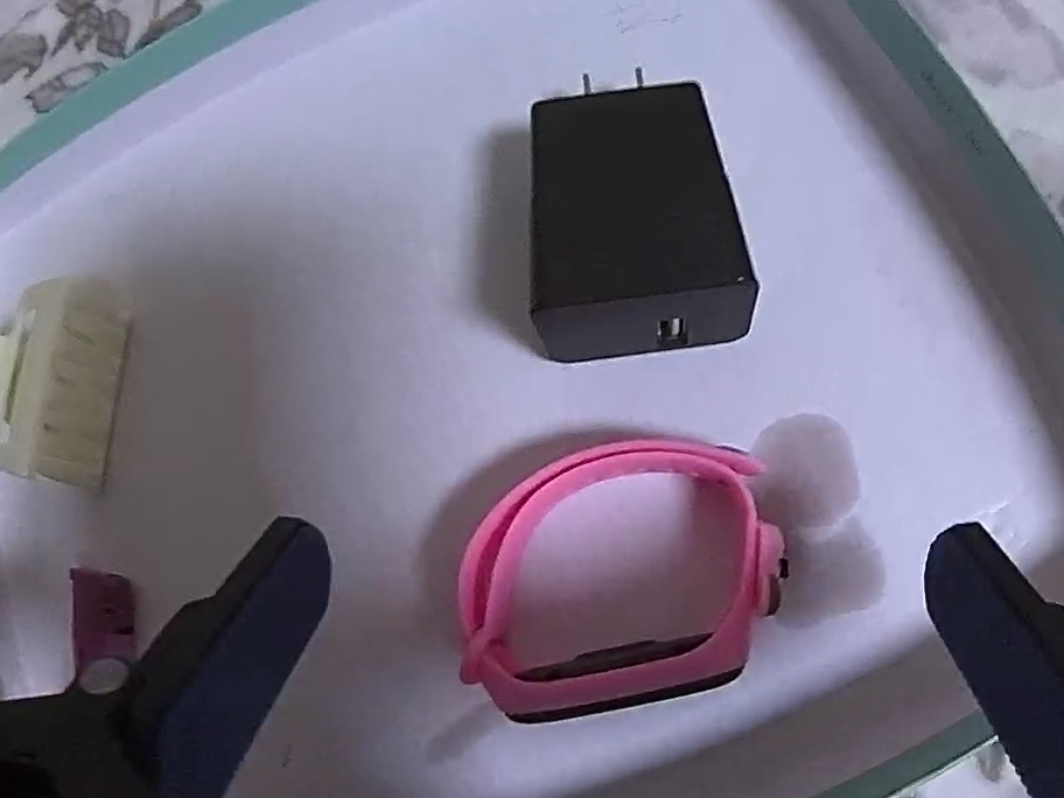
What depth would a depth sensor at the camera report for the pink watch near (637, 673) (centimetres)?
11.4 cm

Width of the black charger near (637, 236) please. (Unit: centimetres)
3.9 cm

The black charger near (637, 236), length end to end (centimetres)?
5.5 cm

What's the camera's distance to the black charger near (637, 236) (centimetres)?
13.3 cm

